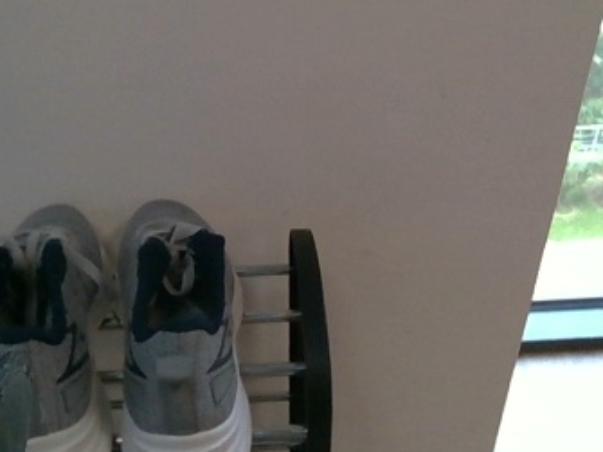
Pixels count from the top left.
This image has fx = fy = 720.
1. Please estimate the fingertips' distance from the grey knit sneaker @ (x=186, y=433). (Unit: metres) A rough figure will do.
Approximately 0.37m.
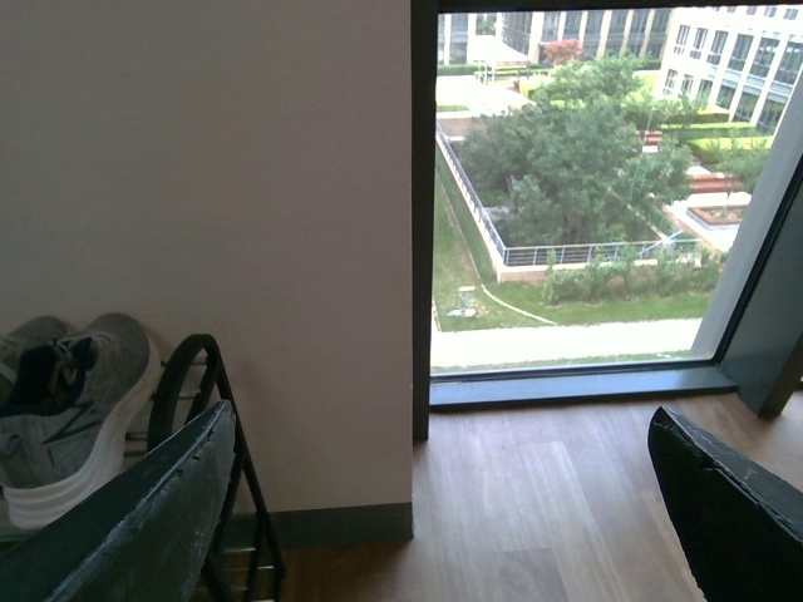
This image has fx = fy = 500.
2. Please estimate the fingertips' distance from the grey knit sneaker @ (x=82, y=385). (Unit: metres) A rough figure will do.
Approximately 0.45m.
